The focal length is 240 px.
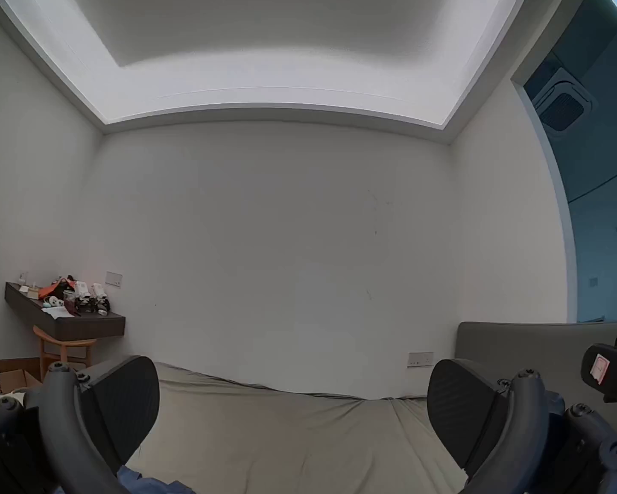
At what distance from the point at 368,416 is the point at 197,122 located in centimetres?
238.4

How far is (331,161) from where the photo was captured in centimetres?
164.9

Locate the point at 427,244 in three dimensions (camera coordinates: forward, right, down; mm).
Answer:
(1526, 804, -17)

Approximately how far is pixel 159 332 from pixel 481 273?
2128 mm

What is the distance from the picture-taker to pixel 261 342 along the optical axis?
1.378m

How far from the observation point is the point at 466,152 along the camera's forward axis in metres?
1.488

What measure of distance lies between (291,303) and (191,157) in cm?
131.8

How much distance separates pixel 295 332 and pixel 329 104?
5.250 feet

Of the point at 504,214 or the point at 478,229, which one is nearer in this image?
the point at 504,214

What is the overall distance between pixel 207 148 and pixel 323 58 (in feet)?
3.522

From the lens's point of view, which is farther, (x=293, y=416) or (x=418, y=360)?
(x=418, y=360)

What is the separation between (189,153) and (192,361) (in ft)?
4.998

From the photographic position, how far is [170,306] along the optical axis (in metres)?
1.406

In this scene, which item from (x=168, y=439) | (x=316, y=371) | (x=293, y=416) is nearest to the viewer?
(x=168, y=439)

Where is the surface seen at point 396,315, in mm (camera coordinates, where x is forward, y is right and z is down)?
(1427, 553, 426)

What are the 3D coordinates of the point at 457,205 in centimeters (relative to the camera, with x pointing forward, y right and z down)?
(159.4, 111.6, -30.6)

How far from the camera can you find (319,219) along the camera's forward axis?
1.553 metres

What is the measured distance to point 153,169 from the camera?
1.628m

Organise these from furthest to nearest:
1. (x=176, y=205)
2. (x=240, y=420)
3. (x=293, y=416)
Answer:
(x=176, y=205) > (x=293, y=416) > (x=240, y=420)

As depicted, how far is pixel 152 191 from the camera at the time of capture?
158.2 centimetres

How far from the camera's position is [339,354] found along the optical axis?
1.372m

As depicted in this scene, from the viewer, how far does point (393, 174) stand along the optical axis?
163.7cm
